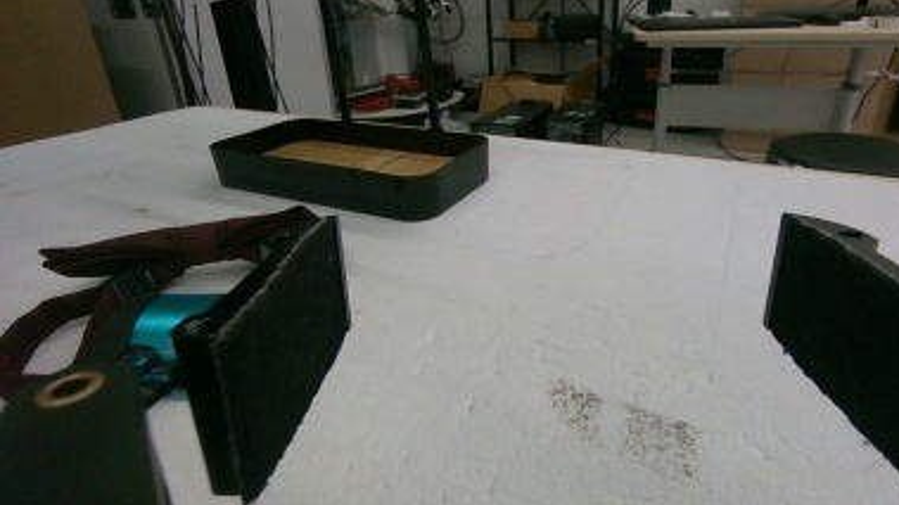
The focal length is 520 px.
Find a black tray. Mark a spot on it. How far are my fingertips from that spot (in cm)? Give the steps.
Where the fingertips would meet: at (543, 252), depth ~ 11.2 cm
Black tray: at (406, 197), depth ~ 31.6 cm
Forward = object depth - fingertip depth = 31.6 - 11.2 = 20.4 cm
Right of the fingertips ~ -6.8 cm
Down from the fingertips ~ -2.1 cm
Straight-line distance = sqrt(forward**2 + right**2 + down**2) = sqrt(20.4**2 + (-6.8)**2 + (-2.1)**2) = 21.6 cm
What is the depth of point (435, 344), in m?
0.21
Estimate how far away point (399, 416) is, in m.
0.18
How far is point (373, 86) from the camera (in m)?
3.06
